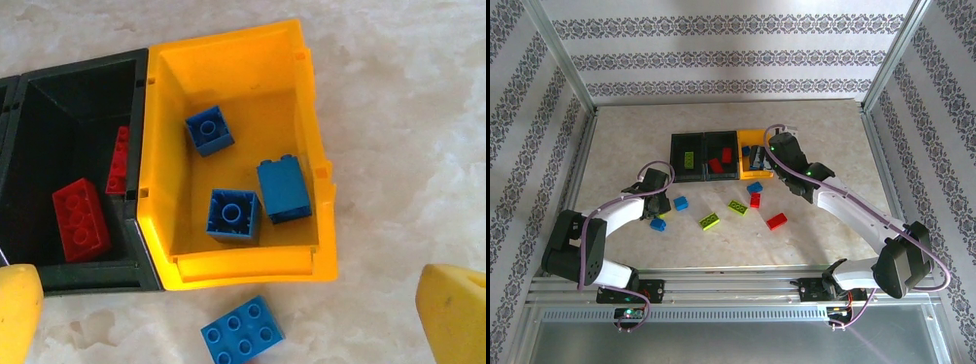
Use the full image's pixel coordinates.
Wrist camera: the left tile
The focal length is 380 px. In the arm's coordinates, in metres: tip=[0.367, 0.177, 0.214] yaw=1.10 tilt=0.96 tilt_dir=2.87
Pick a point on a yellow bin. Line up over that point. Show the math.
Yellow bin: at (247, 267)
Where the gripper would land: (305, 319)
Gap right in the image ≈ -0.032 m
Gap up in the image ≈ 0.031 m
Image right, in the arm's axes = (cos(yaw), sin(yaw)) = (cos(1.10), sin(1.10)) = (0.454, 0.891)
Image up, in the arm's axes = (-sin(yaw), cos(yaw)) = (-0.891, 0.454)
Move = gap right × image right + gap up × image up = -0.032 × (0.454, 0.891) + 0.031 × (-0.891, 0.454) = (-0.042, -0.014) m
Goal = tip + move = (0.367, 0.177) + (-0.042, -0.014) = (0.325, 0.163) m
Distance to move = √((-0.042)² + (-0.014)²) = 0.044 m
Already lined up (within 0.02 m)? 0.044 ≥ 0.02, so no
